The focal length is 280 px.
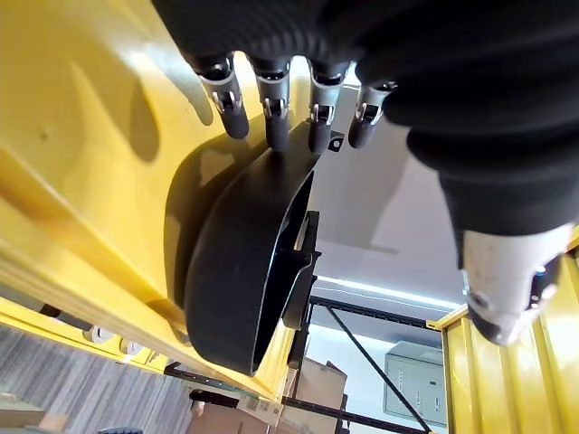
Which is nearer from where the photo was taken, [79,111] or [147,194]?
[79,111]

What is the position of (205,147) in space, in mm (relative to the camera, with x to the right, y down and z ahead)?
(-50, -48, 157)

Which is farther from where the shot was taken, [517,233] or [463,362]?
[463,362]

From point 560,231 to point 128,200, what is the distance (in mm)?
163

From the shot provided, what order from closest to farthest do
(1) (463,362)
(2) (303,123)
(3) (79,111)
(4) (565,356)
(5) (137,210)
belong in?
(3) (79,111) → (5) (137,210) → (2) (303,123) → (4) (565,356) → (1) (463,362)

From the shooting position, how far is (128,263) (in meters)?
0.123

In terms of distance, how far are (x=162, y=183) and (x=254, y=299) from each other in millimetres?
69

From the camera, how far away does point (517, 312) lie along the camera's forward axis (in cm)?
15.0

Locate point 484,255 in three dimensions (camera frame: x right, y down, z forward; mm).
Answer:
(80, 9, 121)

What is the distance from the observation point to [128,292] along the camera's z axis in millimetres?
133

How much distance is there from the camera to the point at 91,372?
1.037 metres

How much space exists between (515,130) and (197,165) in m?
0.134

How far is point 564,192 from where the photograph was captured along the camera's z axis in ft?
0.280

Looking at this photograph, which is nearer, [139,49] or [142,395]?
[139,49]

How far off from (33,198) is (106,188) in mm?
22

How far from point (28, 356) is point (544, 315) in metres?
1.459

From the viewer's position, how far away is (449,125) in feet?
0.258

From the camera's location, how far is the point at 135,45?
10.4 cm

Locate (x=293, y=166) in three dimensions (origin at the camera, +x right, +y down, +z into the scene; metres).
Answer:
(-0.002, -0.042, 0.176)

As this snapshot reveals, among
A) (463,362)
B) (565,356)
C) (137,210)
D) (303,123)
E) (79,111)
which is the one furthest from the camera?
(463,362)

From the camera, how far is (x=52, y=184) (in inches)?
3.47

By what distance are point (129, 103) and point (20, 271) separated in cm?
6.9

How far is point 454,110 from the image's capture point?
0.243 ft
